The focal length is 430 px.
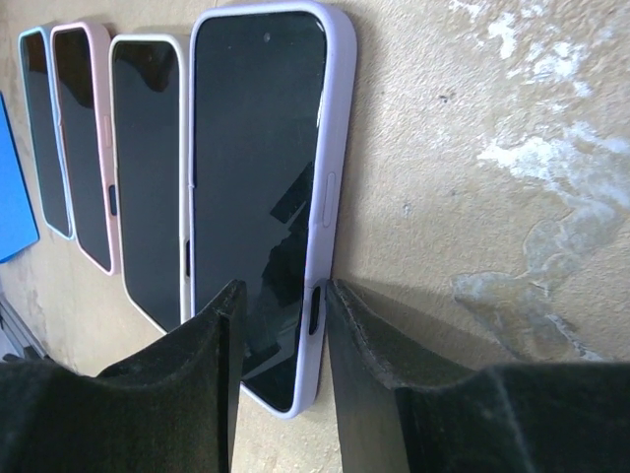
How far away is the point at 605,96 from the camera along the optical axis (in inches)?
3.58

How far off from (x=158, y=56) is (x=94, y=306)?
9.57 inches

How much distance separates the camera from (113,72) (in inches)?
8.44

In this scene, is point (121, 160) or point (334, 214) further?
point (121, 160)

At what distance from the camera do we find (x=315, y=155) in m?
0.133

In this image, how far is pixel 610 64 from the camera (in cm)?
8.9

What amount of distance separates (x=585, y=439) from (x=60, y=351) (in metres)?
0.542

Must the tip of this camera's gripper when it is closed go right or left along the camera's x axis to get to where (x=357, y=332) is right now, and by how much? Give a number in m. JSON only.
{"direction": "right", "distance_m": 0.020}

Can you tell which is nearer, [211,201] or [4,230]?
[211,201]

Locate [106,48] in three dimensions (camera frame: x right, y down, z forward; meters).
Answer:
(-0.112, -0.101, 0.224)

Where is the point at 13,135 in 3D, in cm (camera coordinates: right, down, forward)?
(-31.3, -10.5, 42.4)

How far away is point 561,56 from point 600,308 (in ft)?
0.184

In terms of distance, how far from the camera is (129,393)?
4.4 centimetres

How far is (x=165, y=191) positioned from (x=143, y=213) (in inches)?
1.20

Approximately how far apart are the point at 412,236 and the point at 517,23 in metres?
0.058

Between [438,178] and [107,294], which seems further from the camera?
[107,294]

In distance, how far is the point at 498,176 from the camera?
108 mm

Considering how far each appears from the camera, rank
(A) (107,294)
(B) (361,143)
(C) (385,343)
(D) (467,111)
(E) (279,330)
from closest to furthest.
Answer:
(C) (385,343)
(D) (467,111)
(B) (361,143)
(E) (279,330)
(A) (107,294)

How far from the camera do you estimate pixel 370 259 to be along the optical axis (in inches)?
5.51

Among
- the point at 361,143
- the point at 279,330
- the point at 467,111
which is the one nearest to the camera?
the point at 467,111

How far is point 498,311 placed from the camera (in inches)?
4.51

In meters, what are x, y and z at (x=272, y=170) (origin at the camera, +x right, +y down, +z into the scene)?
(-0.015, -0.023, 0.148)

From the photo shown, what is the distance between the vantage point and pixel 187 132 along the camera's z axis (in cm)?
17.7

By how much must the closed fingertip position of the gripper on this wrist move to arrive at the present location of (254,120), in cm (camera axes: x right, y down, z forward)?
(-1.1, -5.8, 0.1)

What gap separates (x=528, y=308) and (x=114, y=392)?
10.0cm

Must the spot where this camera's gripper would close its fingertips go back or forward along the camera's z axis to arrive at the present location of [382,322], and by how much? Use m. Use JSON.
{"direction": "back", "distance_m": 0.046}

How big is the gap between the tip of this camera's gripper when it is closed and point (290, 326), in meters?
0.018
